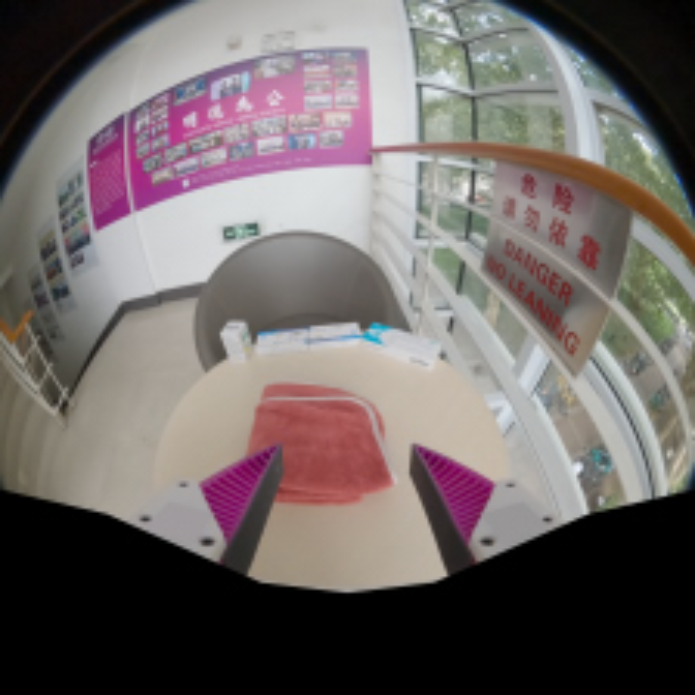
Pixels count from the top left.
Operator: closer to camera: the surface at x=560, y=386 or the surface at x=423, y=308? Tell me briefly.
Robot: The surface at x=423, y=308 is the nearer one.
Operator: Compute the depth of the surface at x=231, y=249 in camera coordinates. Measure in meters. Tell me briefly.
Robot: It's 2.16 m away.
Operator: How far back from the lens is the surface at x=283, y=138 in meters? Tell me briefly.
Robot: Maybe 1.57 m.
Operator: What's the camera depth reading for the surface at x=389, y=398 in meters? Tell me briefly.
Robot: About 0.46 m.
